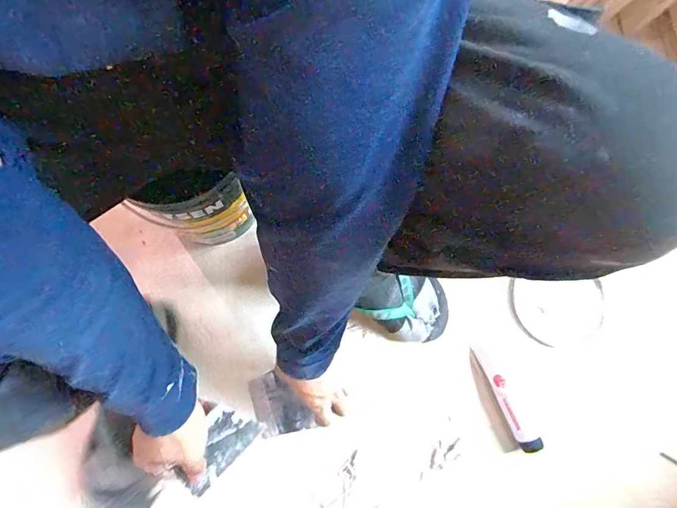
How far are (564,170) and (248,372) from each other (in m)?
0.511

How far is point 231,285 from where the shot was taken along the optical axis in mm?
640

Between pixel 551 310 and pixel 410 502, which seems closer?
pixel 410 502

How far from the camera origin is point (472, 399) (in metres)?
0.611

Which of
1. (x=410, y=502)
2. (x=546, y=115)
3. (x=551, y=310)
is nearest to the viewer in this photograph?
(x=546, y=115)

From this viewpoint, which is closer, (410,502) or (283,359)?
(283,359)

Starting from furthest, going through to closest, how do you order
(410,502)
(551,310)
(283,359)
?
(551,310), (410,502), (283,359)

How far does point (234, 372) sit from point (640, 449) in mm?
598

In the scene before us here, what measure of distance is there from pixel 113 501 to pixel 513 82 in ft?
2.091

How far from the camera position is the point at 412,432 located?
0.600m

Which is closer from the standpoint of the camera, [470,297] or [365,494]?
[365,494]

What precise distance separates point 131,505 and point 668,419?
75.4 centimetres

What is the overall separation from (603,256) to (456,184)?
110 mm

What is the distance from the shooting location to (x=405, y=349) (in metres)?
0.640

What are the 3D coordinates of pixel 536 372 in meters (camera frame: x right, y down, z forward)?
(0.297, 0.178, 0.619)

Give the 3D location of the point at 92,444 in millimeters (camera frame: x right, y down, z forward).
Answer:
(-321, 249, 538)

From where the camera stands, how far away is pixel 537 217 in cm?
27.2

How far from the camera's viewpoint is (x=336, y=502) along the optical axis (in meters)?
0.572

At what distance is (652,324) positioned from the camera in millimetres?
635

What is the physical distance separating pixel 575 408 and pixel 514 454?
4.49 inches

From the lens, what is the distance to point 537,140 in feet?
0.834

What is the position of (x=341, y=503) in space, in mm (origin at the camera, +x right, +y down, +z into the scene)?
(4, 347, 572)

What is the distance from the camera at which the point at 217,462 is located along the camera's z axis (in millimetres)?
492
